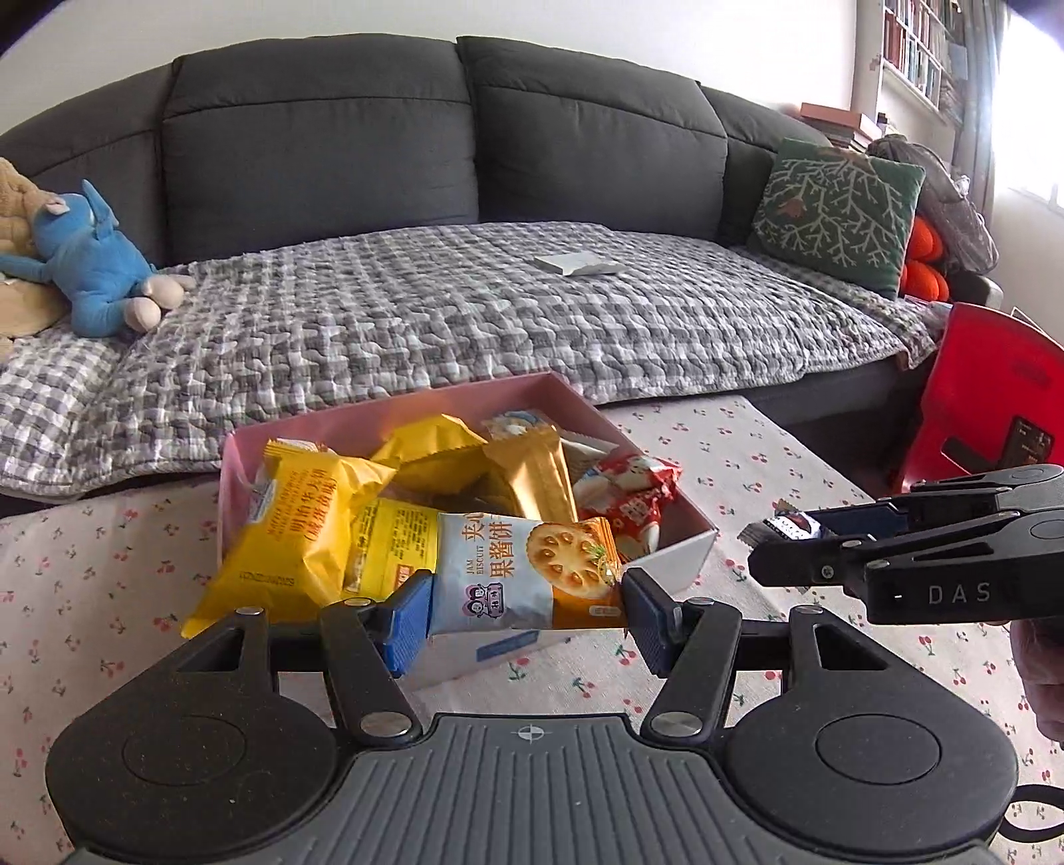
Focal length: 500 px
Depth check: which is nearer the camera, the jam biscuit packet seen at [504, 571] or the yellow waffle packet seen at [286, 565]?
=> The jam biscuit packet
At what distance from the camera does the snack-filled box seen at [352, 430] appear?
=> Roughly 34.2 centimeters
How long is it, the jam biscuit packet seen at [504, 571]?
=> Roughly 5.6 centimeters
